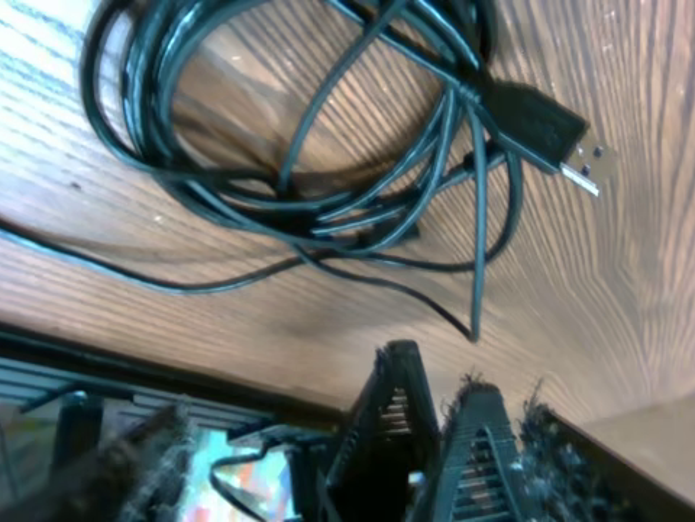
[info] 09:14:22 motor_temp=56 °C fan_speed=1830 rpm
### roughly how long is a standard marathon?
a marathon is about 42.2 kilometres, or 26.2 miles.

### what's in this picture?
a coiled black usb cable is lying on a wood-grain surface, with dark gripper parts along the bottom edge.

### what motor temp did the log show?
56 °c

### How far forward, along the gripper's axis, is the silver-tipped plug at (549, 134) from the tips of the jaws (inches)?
2.5

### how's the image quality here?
a bit soft and blurry, with glare at the upper left

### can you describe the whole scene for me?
a black cable with a usb plug is loosely coiled on a brown wood-grain surface, and one stretch of it runs off to the left. dark, ridged gripper fingers with frayed-looking edges poke in from the bottom. at the lower left there's a dark frame with some bright, colourful patches behind it.

